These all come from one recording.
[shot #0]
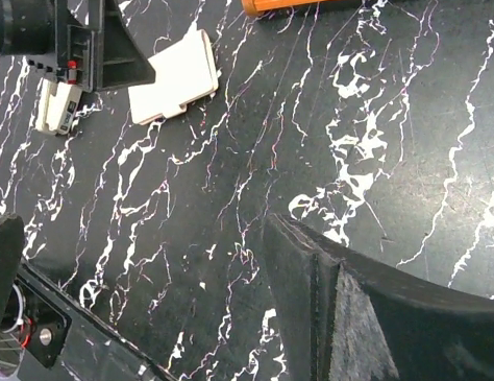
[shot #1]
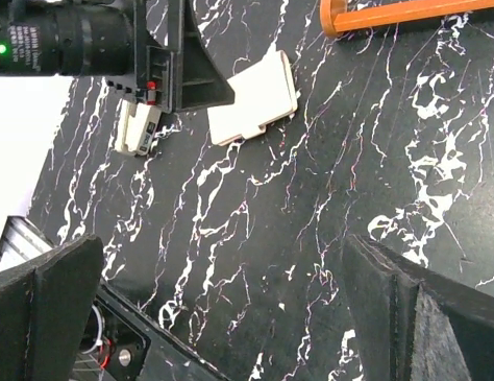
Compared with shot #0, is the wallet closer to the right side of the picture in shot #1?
yes
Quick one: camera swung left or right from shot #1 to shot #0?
right
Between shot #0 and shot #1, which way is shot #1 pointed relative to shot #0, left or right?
left
